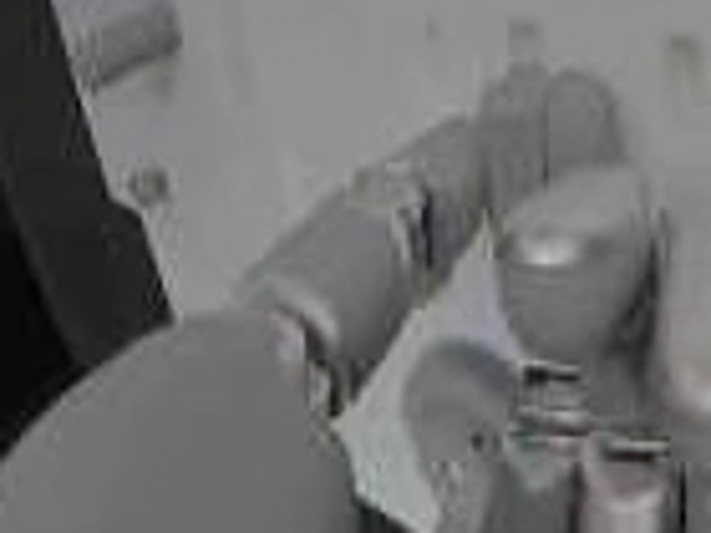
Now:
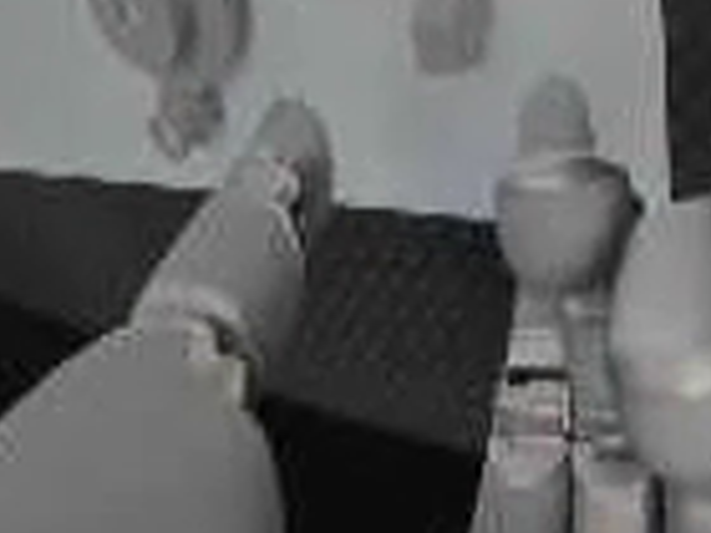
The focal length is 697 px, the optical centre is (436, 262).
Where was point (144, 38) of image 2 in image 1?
[458, 496]
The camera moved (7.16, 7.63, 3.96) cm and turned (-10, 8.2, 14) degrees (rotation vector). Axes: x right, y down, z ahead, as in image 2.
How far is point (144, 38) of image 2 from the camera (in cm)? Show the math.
In image 1: (458, 496)
Lens distortion: too large to triangulate
Depth: about 19.3 cm
